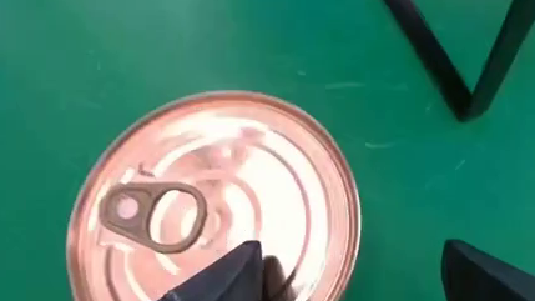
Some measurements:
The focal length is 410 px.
The end-effector-frame vertical offset from the gripper line to the gold-lidded can comes out to 0.3cm up.
The gripper's remaining advance to be level with the gold-lidded can is 1.7cm.
Lining my fingers up with the gold-lidded can takes a sideways move of 4.4cm to the left.
